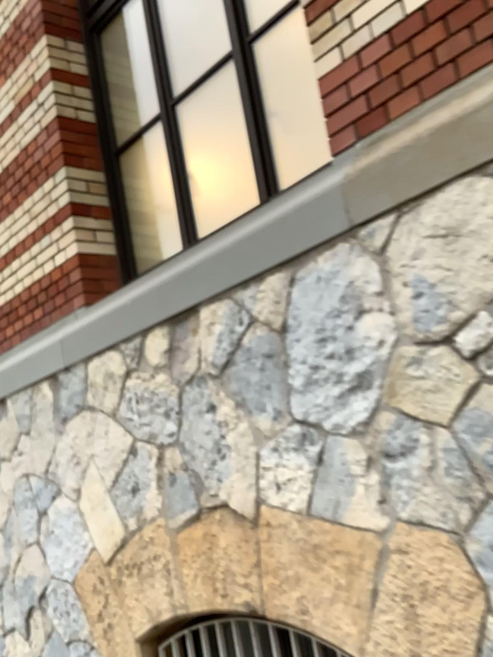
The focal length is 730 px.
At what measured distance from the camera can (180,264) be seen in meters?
3.04

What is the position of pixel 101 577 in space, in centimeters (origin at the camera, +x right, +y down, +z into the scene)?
(-69, 118, 341)

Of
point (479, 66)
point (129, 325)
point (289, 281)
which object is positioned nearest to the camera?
point (479, 66)

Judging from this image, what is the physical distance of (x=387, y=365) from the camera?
2223mm

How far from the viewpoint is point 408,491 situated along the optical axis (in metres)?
2.16

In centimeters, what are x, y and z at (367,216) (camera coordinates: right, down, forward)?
(37, -35, 229)

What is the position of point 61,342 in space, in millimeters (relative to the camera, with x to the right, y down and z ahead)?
(-952, 71, 3729)

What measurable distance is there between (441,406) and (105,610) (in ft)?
6.82

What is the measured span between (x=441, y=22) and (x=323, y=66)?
1.50 ft

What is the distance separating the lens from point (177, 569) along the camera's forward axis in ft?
9.84

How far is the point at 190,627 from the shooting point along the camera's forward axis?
9.94ft

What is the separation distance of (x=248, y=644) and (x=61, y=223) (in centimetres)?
244

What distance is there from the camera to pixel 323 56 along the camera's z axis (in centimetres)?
255

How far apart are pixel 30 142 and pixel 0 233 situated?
0.63 m

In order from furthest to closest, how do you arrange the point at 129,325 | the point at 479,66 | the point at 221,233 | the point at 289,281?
1. the point at 129,325
2. the point at 221,233
3. the point at 289,281
4. the point at 479,66

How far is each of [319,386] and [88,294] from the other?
6.02 feet

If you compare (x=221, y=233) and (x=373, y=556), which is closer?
(x=373, y=556)

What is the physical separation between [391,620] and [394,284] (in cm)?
102

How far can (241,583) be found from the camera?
270 centimetres

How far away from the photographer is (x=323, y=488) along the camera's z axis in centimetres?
239

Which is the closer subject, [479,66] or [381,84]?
[479,66]

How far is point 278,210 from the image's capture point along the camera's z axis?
8.64ft

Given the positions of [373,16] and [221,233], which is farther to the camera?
[221,233]
